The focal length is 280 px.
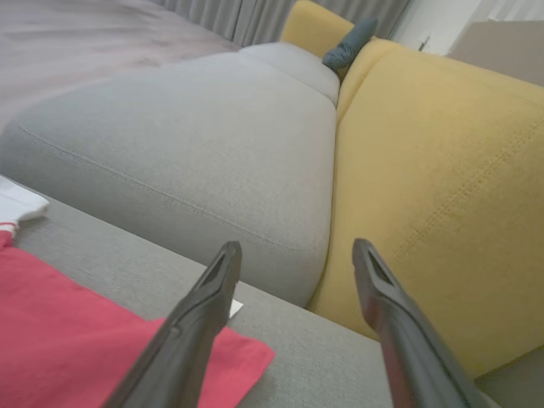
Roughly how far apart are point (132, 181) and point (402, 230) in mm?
388

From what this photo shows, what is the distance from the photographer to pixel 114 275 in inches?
10.13

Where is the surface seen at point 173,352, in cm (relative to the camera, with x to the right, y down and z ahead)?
(-2.3, 3.4, 6.3)

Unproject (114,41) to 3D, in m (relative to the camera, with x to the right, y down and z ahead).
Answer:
(-0.960, -0.993, 1.825)

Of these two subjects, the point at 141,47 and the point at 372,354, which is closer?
the point at 372,354

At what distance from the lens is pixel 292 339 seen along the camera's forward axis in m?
0.272

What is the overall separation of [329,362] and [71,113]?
52.2 cm

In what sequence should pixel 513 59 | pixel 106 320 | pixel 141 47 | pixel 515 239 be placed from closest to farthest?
pixel 106 320
pixel 515 239
pixel 513 59
pixel 141 47

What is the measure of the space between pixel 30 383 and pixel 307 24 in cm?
265.5

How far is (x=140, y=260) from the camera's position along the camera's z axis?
0.284 metres

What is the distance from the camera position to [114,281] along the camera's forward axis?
0.826 ft

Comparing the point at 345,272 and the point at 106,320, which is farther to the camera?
the point at 345,272

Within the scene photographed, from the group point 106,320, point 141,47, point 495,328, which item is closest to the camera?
point 106,320

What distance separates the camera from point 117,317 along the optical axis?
0.707ft

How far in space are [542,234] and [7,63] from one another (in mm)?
1744

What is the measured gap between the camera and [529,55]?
738 millimetres

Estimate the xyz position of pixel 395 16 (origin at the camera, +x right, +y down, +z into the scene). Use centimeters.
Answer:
(125.6, -191.6, 285.7)

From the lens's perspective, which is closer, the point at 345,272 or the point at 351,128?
the point at 345,272

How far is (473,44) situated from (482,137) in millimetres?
1166

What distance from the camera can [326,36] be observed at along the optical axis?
2.249 metres

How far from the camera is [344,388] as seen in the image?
24.4 centimetres

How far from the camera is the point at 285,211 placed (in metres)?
0.485

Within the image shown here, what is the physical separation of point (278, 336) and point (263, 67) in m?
1.131
